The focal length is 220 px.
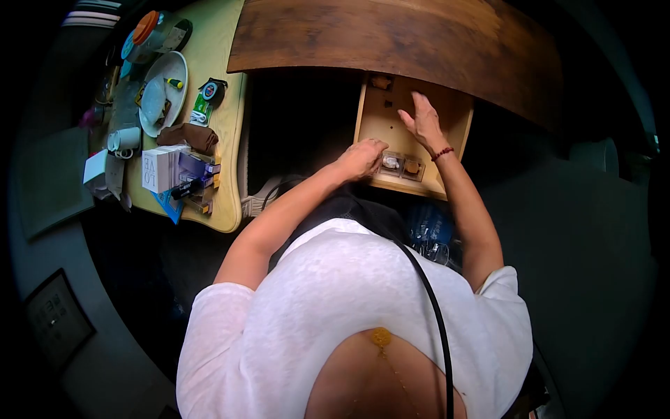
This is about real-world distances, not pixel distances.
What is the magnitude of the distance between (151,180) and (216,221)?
0.825 ft

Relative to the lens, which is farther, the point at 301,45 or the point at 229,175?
the point at 229,175

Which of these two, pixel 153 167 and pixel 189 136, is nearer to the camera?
pixel 153 167

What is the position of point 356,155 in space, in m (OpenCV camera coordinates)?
(0.036, -0.095, 0.384)

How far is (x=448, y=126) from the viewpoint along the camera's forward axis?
1.653 feet

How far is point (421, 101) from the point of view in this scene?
1.188 feet

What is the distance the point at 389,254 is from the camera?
0.23 meters

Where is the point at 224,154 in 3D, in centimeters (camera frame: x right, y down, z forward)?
(-31.8, -15.1, 53.9)

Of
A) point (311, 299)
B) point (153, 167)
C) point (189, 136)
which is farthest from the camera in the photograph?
point (189, 136)

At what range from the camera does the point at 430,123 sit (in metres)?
0.36

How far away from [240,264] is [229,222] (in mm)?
373

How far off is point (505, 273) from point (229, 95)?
0.72 m

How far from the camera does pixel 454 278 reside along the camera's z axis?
207mm

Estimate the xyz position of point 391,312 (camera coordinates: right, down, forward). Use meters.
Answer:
(0.054, 0.104, 0.190)

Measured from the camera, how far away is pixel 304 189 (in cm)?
35.0

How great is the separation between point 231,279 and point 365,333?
19.4 cm

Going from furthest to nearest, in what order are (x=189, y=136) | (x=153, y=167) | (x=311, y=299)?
(x=189, y=136) → (x=153, y=167) → (x=311, y=299)

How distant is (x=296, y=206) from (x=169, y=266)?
2.53 meters

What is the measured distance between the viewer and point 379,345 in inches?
6.43

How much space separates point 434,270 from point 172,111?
2.705ft

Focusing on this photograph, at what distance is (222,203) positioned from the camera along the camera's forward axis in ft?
1.92

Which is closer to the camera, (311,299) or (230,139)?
(311,299)

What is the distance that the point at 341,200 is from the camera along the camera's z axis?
1.271 feet
